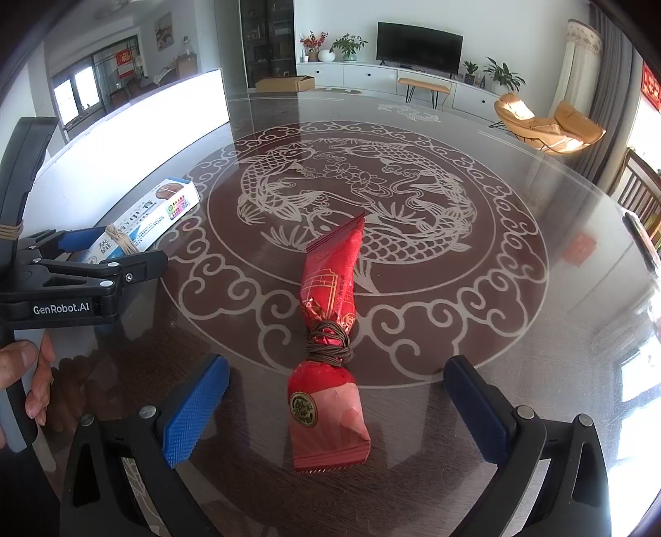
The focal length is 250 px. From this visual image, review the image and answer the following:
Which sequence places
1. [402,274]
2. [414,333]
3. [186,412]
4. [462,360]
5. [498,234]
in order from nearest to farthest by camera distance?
[186,412]
[462,360]
[414,333]
[402,274]
[498,234]

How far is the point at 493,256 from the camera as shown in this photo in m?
0.158

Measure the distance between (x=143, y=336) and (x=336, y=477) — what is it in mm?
133

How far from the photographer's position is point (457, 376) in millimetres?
93

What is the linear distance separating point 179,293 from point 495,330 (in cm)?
19.2

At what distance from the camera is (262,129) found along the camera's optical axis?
0.298 metres

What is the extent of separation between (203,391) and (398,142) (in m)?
0.307

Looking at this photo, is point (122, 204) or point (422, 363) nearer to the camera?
point (422, 363)

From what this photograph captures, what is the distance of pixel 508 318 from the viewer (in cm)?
12.9

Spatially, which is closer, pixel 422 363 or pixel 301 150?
pixel 422 363

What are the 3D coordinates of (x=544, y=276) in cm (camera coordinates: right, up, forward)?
(16.3, 0.5, 14.7)

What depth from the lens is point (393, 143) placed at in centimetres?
26.3

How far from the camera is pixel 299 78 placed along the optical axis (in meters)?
2.045

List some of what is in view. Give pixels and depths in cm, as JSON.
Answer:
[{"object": "red candy packet", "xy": [331, 331], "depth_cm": 10.0}]

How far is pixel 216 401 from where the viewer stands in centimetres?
9.3

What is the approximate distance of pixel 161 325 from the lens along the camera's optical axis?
126mm

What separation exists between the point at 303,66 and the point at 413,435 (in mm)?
3323

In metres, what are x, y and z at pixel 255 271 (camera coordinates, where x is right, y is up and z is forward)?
(-0.048, 0.007, 0.149)
